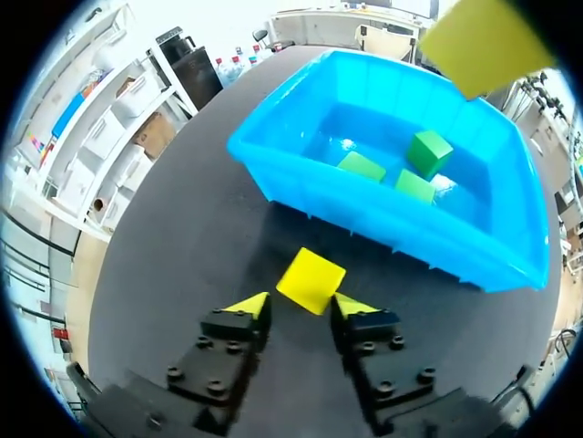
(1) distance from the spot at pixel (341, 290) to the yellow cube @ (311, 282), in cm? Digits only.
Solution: 4
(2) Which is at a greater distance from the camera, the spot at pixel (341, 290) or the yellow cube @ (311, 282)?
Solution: spot at pixel (341, 290)
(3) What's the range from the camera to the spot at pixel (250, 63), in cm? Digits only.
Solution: 96
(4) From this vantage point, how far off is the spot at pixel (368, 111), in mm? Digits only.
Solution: 182
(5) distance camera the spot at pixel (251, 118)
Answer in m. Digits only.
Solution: 0.10
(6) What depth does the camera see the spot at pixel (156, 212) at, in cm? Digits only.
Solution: 18
